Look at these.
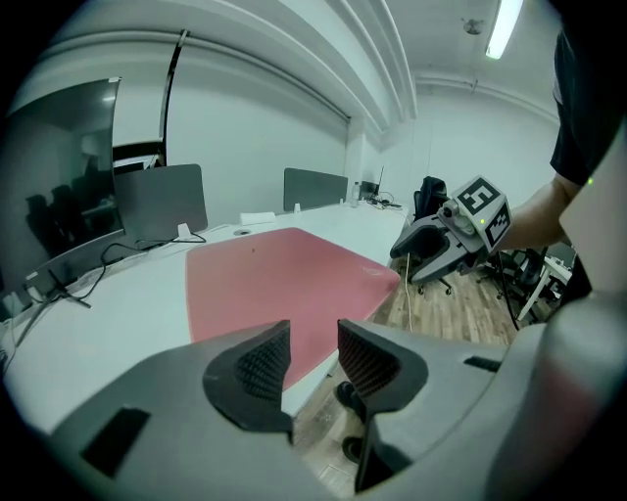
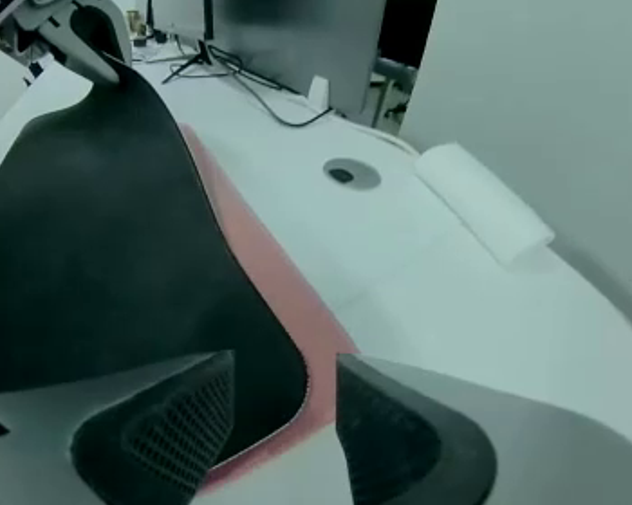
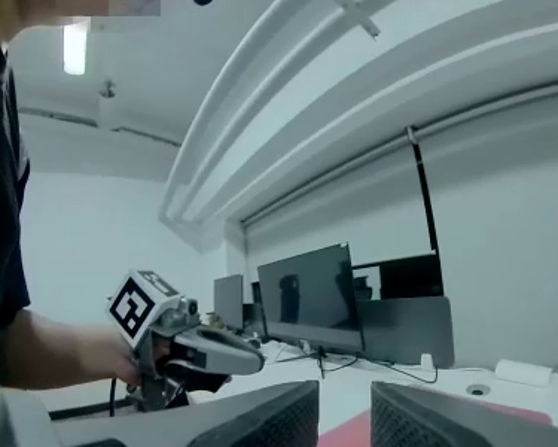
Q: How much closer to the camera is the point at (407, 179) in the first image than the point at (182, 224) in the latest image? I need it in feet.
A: 2.5 feet
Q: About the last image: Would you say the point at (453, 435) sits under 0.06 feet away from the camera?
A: no
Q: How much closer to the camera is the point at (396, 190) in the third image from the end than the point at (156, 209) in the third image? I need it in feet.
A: 1.7 feet
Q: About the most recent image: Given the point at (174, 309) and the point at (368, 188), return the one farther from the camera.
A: the point at (368, 188)
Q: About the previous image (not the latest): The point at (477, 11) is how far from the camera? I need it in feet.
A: 1.2 feet
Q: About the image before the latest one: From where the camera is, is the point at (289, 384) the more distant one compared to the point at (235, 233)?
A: no
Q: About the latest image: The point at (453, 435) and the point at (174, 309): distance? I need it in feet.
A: 1.0 feet
